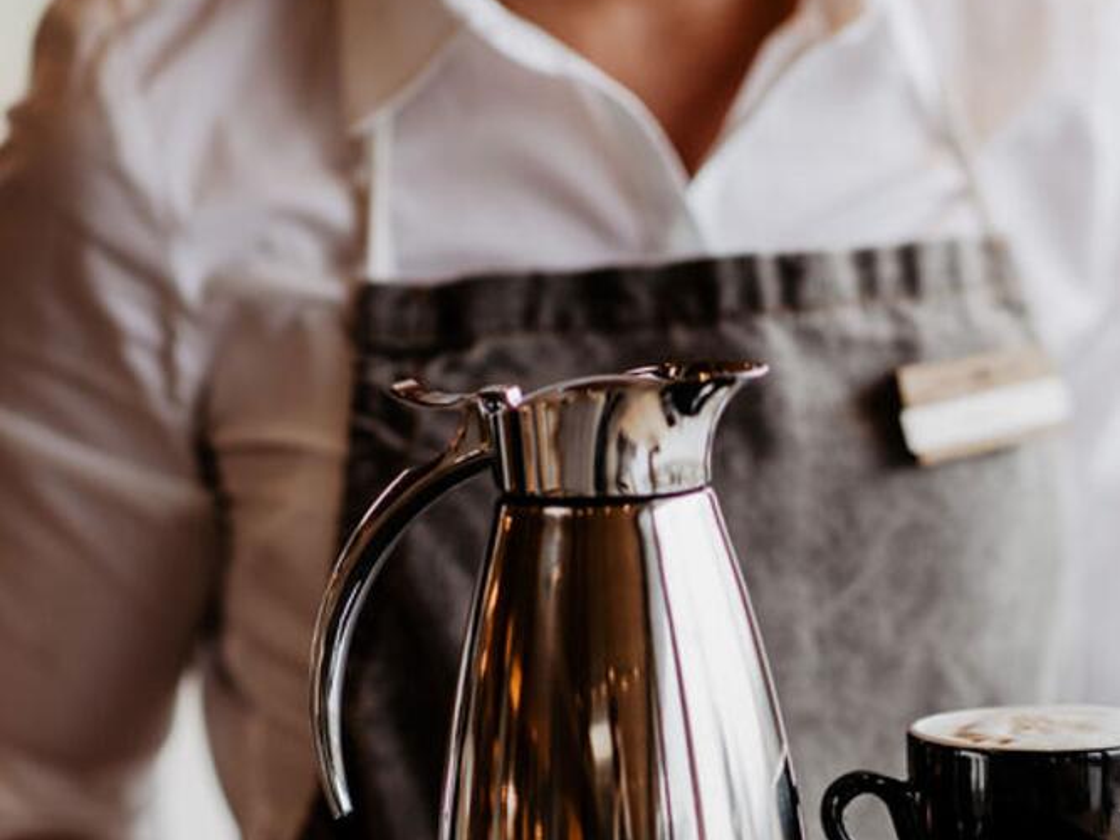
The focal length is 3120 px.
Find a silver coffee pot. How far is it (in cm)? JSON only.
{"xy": [595, 721], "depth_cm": 99.4}
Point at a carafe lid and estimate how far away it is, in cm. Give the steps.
Location: (601, 429)
Endpoints: (403, 399), (766, 372)
Size in pixels = √((766 − 403)² + (399 − 372)²) = 364 px
Real size ≈ 11.4 cm
Distance = focal length × real size / size in pixels = 3120 × 11.4 / 364 = 97.7 cm
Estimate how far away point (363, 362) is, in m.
1.23
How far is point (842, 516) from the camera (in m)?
1.26
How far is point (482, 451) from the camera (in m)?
0.99
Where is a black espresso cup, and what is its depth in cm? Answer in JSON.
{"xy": [1028, 834], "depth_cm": 101.5}
